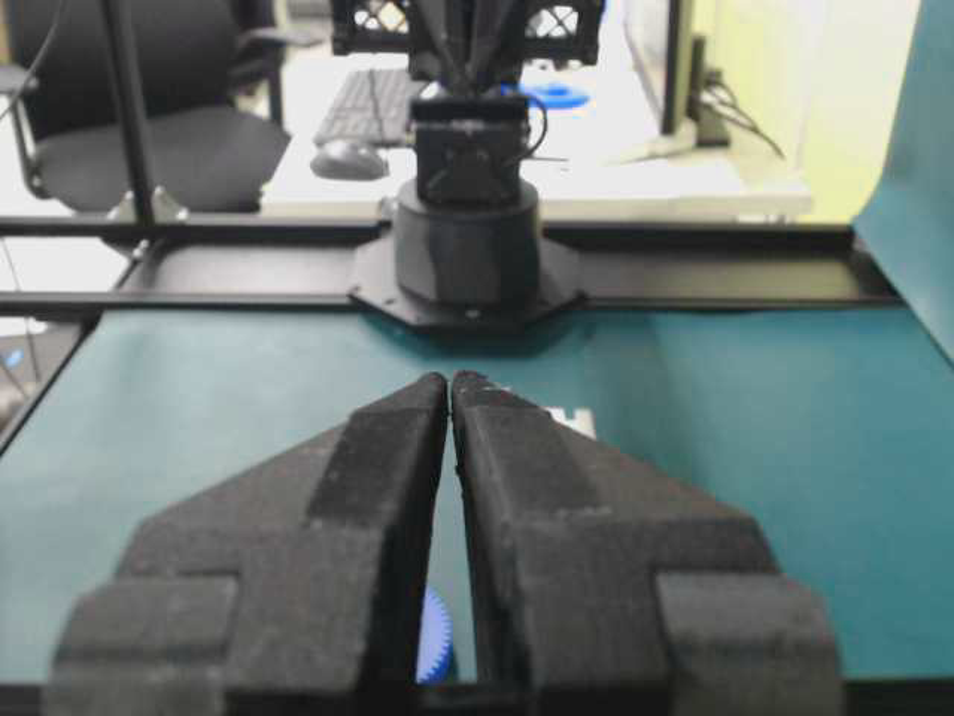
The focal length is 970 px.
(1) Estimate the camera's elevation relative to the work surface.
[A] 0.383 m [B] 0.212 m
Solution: [A] 0.383 m
